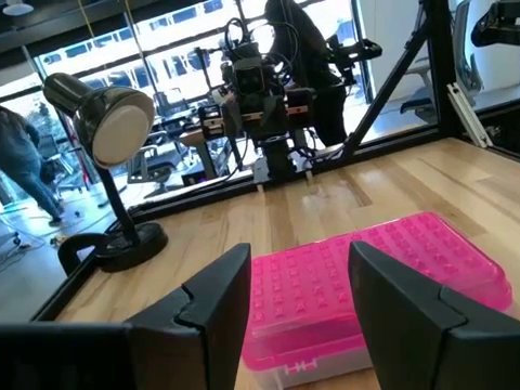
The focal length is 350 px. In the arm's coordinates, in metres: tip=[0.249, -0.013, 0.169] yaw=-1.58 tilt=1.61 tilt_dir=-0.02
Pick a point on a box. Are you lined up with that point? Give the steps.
Box: at (316, 284)
Where the gripper would land, going straight down: below the image
Gap right in the image ≈ -0.003 m
Gap up in the image ≈ 0.165 m
Image right, in the arm's axes = (cos(yaw), sin(yaw)) = (cos(-1.58), sin(-1.58)) = (-0.009, -1.000)
Image up, in the arm's axes = (-sin(yaw), cos(yaw)) = (1.000, -0.009)
Move = gap right × image right + gap up × image up = -0.003 × (-0.009, -1.000) + 0.165 × (1.000, -0.009) = (0.165, 0.002) m
Goal = tip + move = (0.249, -0.013) + (0.165, 0.002) = (0.414, -0.011) m
Distance to move = √(0.165² + 0.002²) = 0.165 m
Lined up (within 0.02 m)? 0.165 ≥ 0.02, so no
